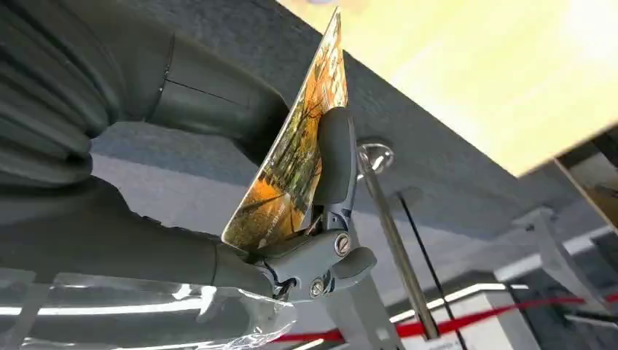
nearer of the point at (219,185) and the point at (534,79): The point at (534,79).
farther target (the point at (414,60), the point at (299,45)): The point at (299,45).
estimated depth of the point at (271,57): 1091 mm.
the point at (299,45) to the point at (488,22) dist: 903 mm.
camera depth of the point at (504,140): 412 mm.
